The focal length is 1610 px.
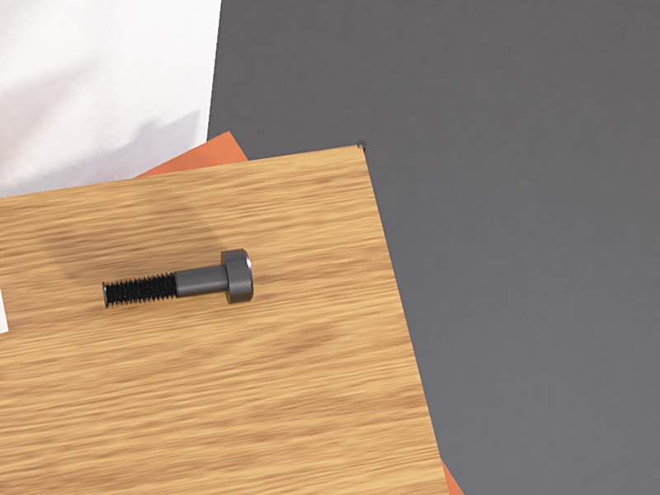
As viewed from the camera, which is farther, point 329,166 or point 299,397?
point 329,166

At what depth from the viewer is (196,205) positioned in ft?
3.835

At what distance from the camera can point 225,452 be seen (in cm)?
109.9

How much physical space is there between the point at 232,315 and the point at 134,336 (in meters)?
0.070

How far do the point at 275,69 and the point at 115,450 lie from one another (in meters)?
1.644

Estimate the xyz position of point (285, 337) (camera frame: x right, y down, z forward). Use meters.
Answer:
(-0.031, 0.063, 1.137)

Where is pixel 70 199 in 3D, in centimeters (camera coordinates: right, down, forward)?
(-18.7, -3.5, 115.9)

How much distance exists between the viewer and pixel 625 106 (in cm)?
272.8

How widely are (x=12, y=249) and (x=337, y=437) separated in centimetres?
26.6

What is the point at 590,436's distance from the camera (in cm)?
248.8

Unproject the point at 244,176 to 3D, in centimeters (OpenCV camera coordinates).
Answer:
(-6.3, -5.2, 118.2)

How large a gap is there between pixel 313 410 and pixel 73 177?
798 millimetres

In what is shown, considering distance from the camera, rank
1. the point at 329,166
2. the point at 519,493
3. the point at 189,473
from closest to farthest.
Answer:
the point at 189,473 < the point at 329,166 < the point at 519,493

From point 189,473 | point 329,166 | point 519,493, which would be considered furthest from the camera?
point 519,493

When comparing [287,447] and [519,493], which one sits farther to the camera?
[519,493]

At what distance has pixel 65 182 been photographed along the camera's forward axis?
6.034 ft

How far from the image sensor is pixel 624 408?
2513mm

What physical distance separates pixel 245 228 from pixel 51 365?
6.75 inches

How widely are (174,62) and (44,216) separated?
0.607 meters

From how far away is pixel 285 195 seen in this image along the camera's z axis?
1.181 m

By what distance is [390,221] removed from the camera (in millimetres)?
2592

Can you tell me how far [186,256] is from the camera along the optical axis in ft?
3.780
